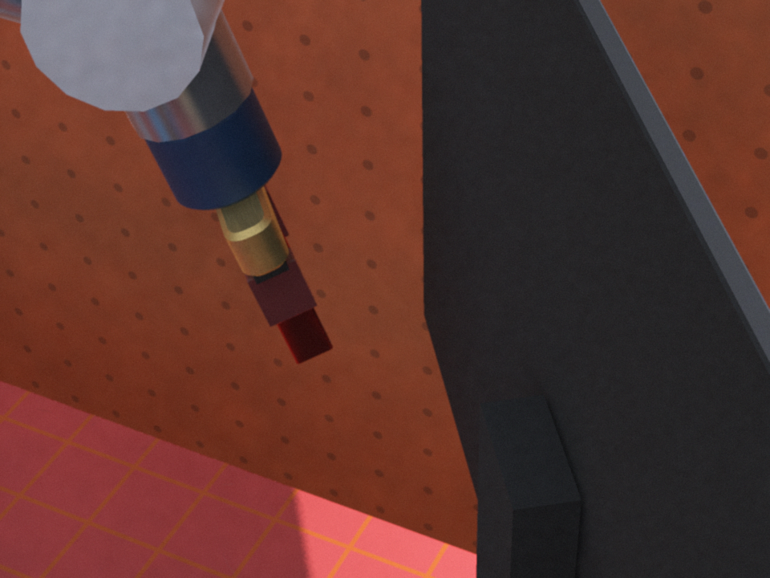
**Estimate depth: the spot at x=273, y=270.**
79.8 cm

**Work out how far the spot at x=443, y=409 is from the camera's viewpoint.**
112.9 cm

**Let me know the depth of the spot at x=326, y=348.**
85.5 cm

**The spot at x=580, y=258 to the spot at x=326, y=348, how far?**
34.8 cm

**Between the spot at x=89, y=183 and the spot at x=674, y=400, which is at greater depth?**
the spot at x=89, y=183

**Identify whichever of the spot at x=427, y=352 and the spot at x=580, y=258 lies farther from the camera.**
the spot at x=427, y=352

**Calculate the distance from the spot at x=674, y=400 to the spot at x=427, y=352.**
66.5 cm

